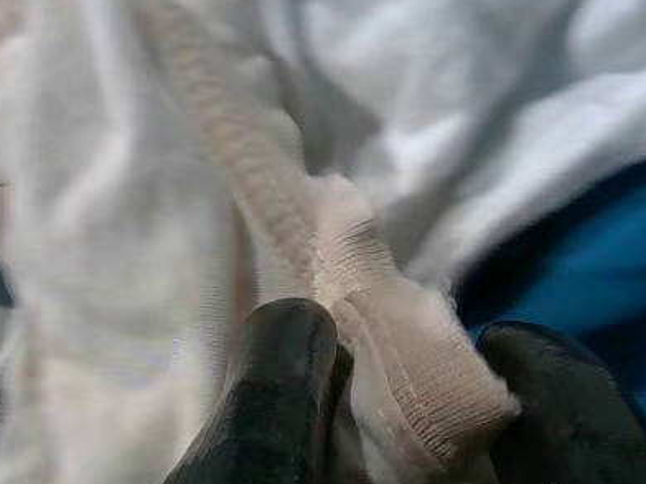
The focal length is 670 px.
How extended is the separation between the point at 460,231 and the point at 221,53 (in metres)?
0.055

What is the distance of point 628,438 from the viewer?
0.207ft

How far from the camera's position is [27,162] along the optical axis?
0.431 ft

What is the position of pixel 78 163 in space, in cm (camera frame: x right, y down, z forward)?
(-4.6, -1.4, 12.9)

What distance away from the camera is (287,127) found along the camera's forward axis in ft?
0.408

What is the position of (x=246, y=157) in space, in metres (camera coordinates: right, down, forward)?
(-0.013, -0.014, 0.118)

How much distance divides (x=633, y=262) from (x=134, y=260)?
95 mm

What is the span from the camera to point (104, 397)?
123 millimetres

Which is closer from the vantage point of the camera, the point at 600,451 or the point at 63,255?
the point at 600,451

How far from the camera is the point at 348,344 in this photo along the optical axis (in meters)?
0.091

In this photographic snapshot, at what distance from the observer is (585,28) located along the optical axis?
0.437 feet

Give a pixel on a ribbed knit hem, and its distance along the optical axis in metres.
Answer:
(401,358), 0.081 metres

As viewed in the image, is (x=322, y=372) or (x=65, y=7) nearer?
(x=322, y=372)

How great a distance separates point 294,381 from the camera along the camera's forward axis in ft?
0.234

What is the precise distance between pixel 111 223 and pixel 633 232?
0.327ft

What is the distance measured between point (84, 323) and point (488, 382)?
8.1 cm

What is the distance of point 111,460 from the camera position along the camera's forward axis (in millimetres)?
117

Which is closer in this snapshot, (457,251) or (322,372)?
(322,372)
